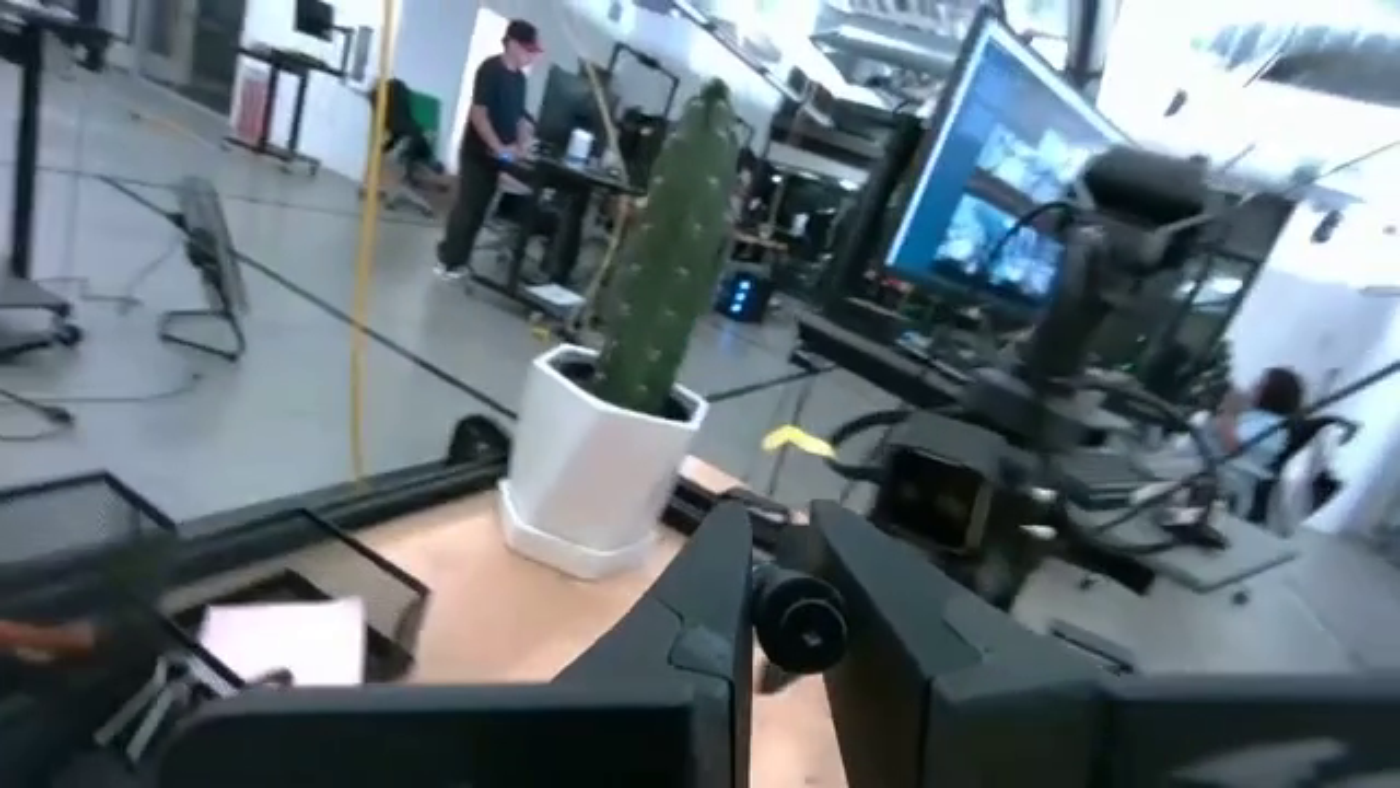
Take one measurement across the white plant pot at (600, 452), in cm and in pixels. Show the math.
Physical span ≈ 12.4 cm
Edges: (515, 436), (668, 497)
Span in the image = sqrt((668 - 515)^2 + (497 - 436)^2) = 165 px
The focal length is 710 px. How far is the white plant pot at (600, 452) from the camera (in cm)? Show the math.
Depth = focal length * physical span / span in the image = 710 * 12.4 / 165 = 53.4 cm
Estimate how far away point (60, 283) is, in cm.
260.7
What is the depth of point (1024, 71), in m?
1.151
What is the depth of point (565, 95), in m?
4.114
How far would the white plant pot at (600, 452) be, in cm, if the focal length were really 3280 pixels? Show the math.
Depth = focal length * physical span / span in the image = 3280 * 12.4 / 165 = 246.5 cm
